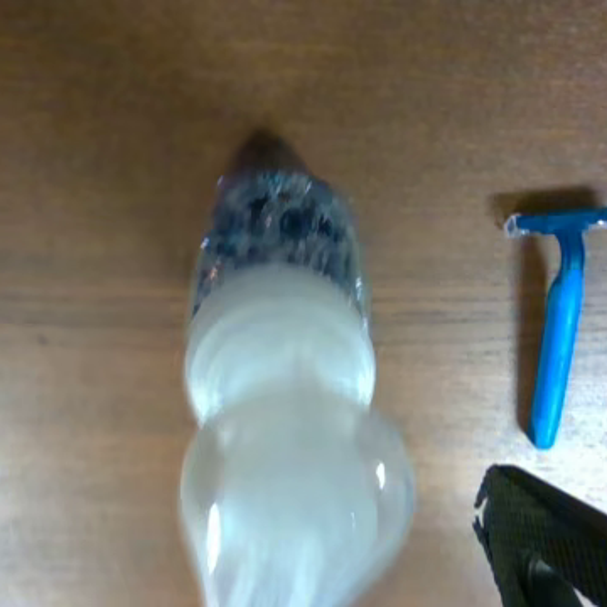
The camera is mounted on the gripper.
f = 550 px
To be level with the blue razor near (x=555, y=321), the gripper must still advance 131 mm.
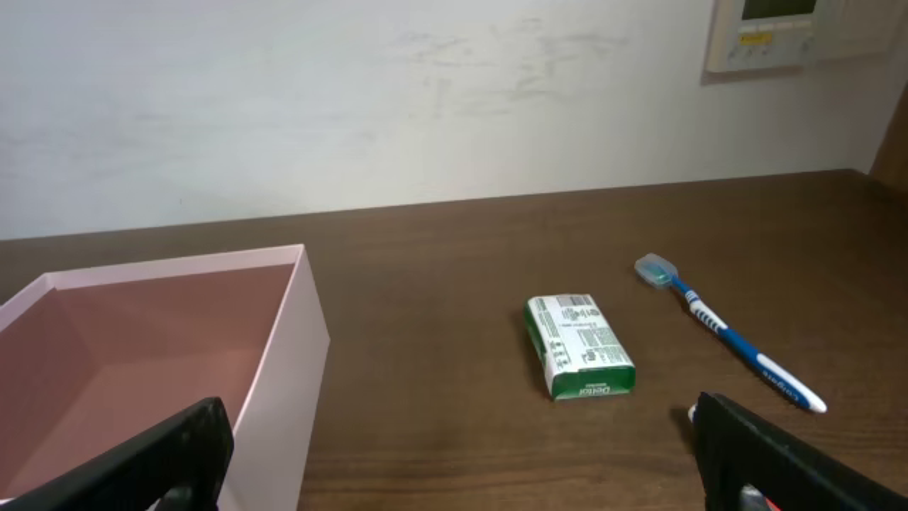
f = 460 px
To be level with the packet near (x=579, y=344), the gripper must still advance 194 mm.
